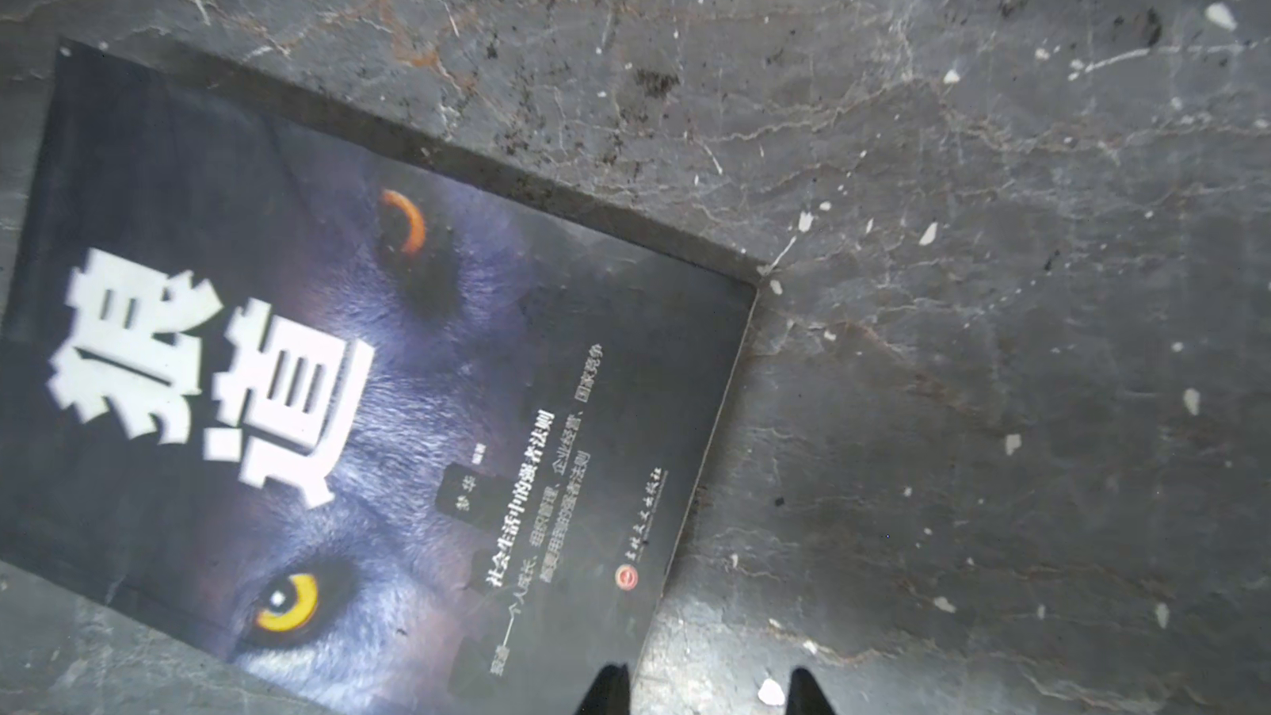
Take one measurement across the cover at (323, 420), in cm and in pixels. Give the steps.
Physical size ≈ 14.6 cm
Edges: (236, 665), (415, 168)
Size in pixels = √((415 − 236)² + (665 − 168)²) = 528 px
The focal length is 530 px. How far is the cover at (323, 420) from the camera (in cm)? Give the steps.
Depth = focal length × physical size ÷ size in pixels = 530 × 14.6 ÷ 528 = 14.7 cm
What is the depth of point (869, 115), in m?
0.165
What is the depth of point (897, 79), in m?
0.165
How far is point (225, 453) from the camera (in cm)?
15.9
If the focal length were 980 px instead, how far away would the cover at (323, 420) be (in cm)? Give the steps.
Depth = focal length × physical size ÷ size in pixels = 980 × 14.6 ÷ 528 = 27.1 cm
